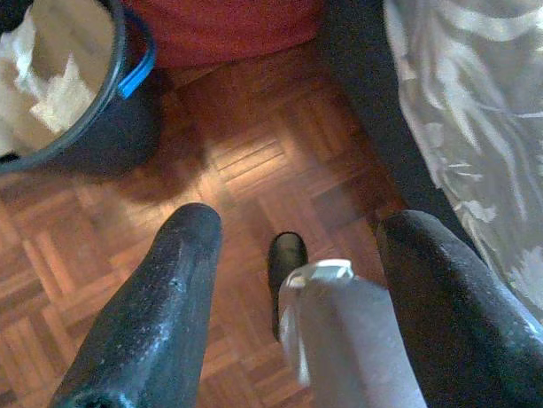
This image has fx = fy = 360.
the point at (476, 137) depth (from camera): 36cm.
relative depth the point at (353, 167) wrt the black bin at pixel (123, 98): 28cm.
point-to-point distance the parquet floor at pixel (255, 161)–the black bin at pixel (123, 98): 31cm.
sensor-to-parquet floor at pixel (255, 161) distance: 65cm.
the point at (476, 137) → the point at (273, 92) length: 38cm.
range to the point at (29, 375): 62cm.
